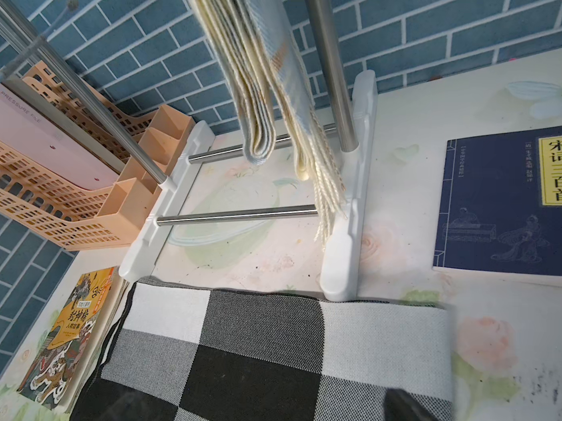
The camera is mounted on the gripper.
To get my fingers lined up with the blue book, which way and how far do I move sideways? Tell me briefly. Should be 27.3cm right.
What advance is still needed to bring the fingertips level with the blue book? Tell me briefly. 19.6cm more.
